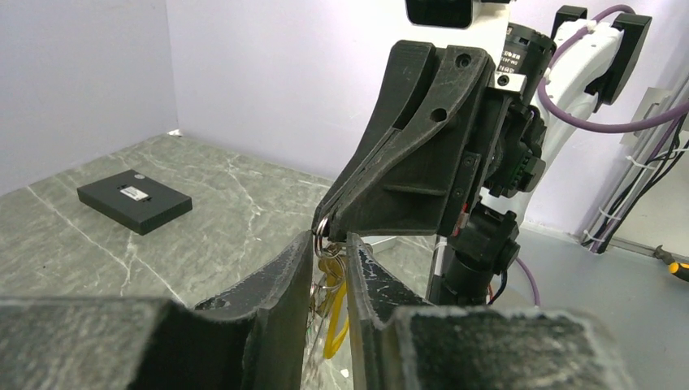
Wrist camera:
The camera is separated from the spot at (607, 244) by 679 mm.
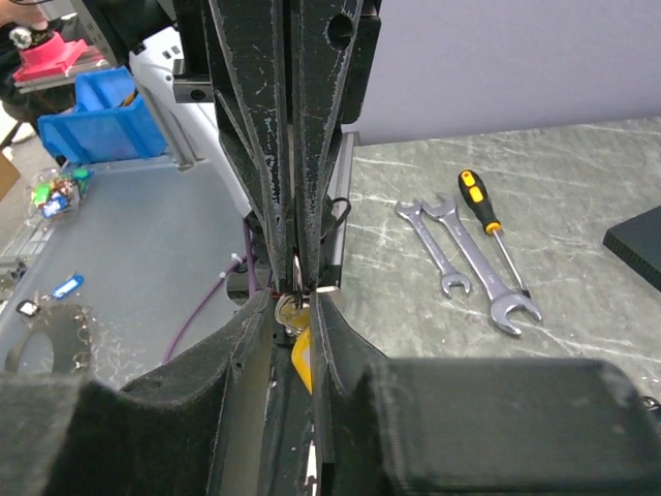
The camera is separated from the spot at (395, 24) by 604 mm.
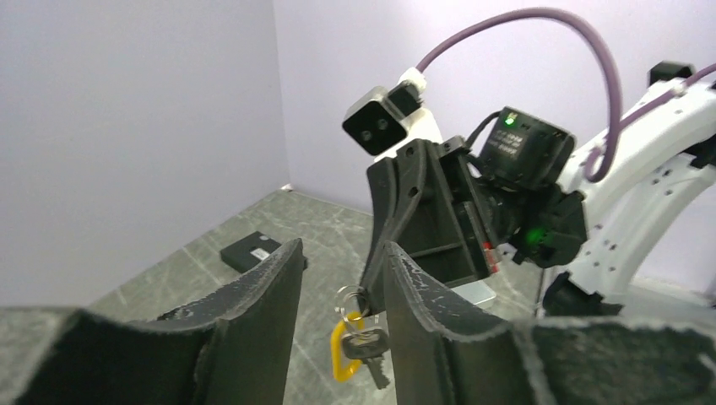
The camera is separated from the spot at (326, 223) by 893 mm.
